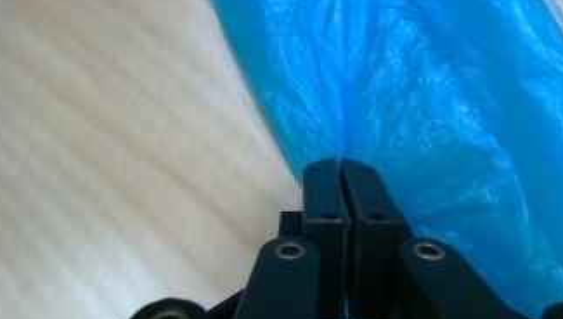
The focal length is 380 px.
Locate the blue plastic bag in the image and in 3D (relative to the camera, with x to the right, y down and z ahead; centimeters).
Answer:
(452, 97), at (4.8, -1.7, 10.5)

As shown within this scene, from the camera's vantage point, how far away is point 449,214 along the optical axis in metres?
0.095

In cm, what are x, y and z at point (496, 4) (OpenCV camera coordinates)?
(6.6, -4.8, 11.4)

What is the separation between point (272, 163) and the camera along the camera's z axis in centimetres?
11.8

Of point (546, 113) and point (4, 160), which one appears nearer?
point (546, 113)

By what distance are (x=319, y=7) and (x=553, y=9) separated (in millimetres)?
79

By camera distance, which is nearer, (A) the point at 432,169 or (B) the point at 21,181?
(A) the point at 432,169

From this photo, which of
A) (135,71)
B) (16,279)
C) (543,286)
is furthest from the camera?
(135,71)

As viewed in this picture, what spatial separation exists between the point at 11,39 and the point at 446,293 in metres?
0.161

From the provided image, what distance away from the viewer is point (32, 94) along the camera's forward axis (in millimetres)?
132

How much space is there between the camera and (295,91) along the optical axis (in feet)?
0.357

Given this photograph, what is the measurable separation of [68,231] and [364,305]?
91 mm

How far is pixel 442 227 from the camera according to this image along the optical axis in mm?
94

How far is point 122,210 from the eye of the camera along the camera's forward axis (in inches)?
4.58

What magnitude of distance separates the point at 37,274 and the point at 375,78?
0.115 m

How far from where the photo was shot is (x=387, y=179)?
99 millimetres

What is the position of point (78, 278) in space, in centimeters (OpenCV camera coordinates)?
(-5.9, 3.5, 11.1)

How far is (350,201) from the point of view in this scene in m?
0.086
